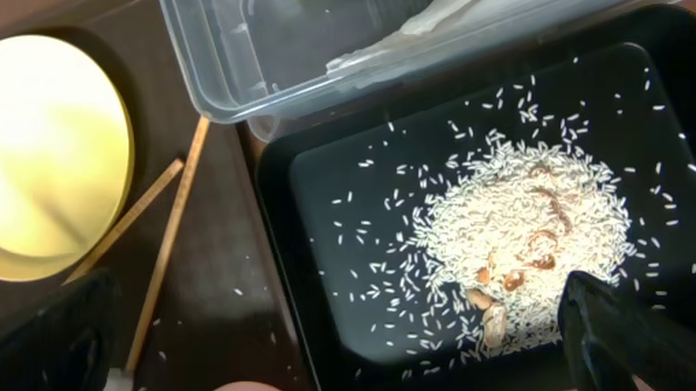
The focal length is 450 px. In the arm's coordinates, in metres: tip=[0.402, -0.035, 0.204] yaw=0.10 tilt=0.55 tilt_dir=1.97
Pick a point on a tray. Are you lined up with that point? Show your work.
Tray: at (654, 47)
Spot straight below the gripper: (391, 227)
Error right in the picture ≈ 0.163 m
Error up in the picture ≈ 0.115 m
Picture right, in the arm's axes = (cos(yaw), sin(yaw)) = (cos(0.10), sin(0.10)) = (0.995, 0.100)
Picture up, in the arm's axes = (-sin(yaw), cos(yaw)) = (-0.100, 0.995)
Move = error right · picture right + error up · picture up = 0.163 · (0.995, 0.100) + 0.115 · (-0.100, 0.995) = (0.151, 0.131) m
Target = tip + move = (0.402, -0.035) + (0.151, 0.131) = (0.553, 0.096) m
Distance to move = √(0.151² + 0.131²) = 0.200 m
Lined up (within 0.02 m)? 0.200 ≥ 0.02, so no
